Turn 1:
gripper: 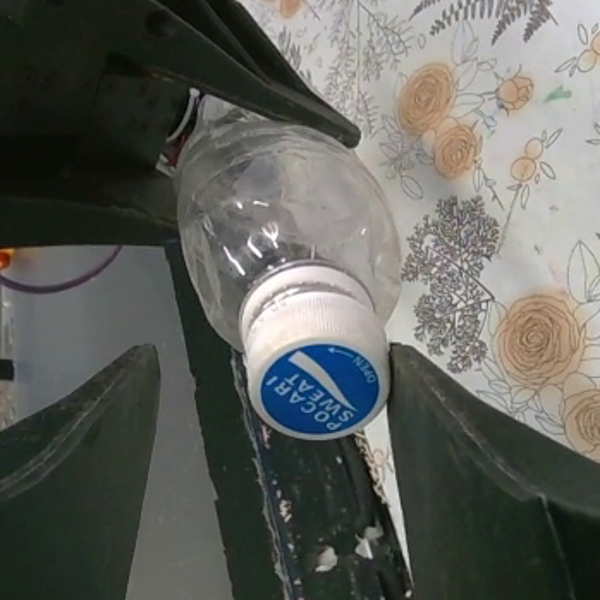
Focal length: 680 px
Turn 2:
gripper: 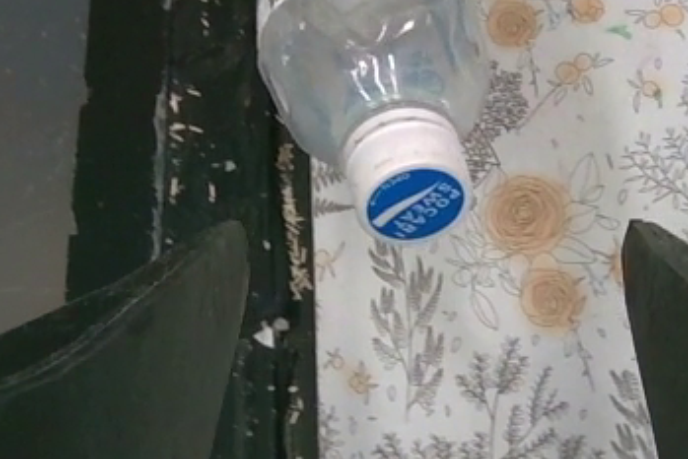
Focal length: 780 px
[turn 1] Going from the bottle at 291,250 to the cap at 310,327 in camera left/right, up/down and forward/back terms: 0.3 centimeters right, 1.6 centimeters down and 3.0 centimeters back.
